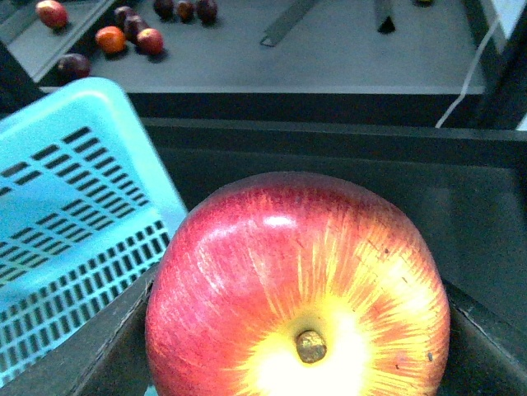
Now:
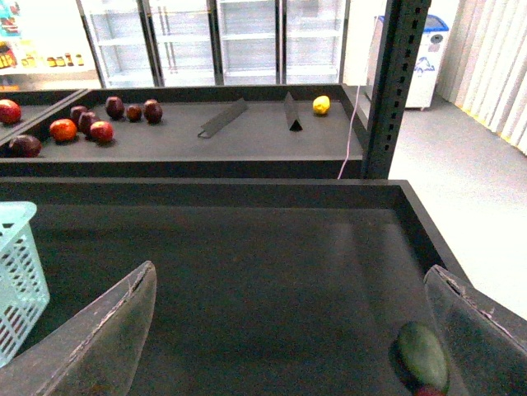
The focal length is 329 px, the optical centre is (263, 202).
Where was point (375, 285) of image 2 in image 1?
[477, 286]
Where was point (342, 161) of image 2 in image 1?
[454, 97]
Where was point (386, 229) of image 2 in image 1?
[499, 202]
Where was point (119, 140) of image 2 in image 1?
[171, 51]
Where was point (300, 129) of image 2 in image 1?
[392, 29]
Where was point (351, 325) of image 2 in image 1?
hidden
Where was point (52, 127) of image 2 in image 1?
[99, 37]
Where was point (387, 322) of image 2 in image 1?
hidden
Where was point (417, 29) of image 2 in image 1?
out of view
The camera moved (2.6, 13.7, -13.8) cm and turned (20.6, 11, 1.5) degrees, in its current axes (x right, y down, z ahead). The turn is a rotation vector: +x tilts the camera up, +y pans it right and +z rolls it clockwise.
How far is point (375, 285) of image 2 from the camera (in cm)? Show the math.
Match in image 1: (477, 286)
Lens distortion: small
Without the rotation = (477, 286) rotated by (-20.6, -11, -1.5) degrees = (426, 408)
Shift in y = 408 - 285 = 123 px
Pixels from centre = 408 - 202 = 206 px
Depth = (focal length × move down - pixels from centre × move ahead) / shift = (329 × 13.7 - 206 × (-13.8)) / 123 = (4507.3 - (-2842.8)) / 123 = 7350.1 / 123 = 59.8 cm
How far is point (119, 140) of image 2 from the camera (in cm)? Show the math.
Match in image 1: (171, 51)
Lens distortion: small
Without the rotation = (171, 51) rotated by (-20.6, -11, -1.5) degrees = (108, 176)
Shift in y = 176 - 140 = 36 px
Pixels from centre = 176 - 202 = -26 px
Depth = (focal length × move down - pixels from centre × move ahead) / shift = (329 × 13.7 - (-26) × (-13.8)) / 36 = (4507.3 - 358.8) / 36 = 4148.5 / 36 = 115.2 cm
